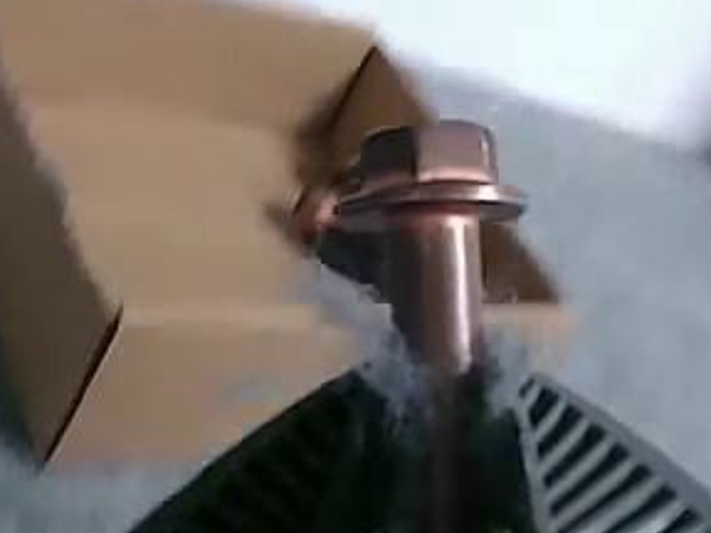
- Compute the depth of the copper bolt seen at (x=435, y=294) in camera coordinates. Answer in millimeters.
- about 131 millimeters
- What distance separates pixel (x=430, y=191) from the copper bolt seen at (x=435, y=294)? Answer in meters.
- about 0.012 meters
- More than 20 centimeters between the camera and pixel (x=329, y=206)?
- yes
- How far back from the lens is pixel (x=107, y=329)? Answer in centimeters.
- about 24.4 centimeters
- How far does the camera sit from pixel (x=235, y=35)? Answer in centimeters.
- about 38.9 centimeters
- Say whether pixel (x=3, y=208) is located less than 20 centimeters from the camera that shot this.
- no
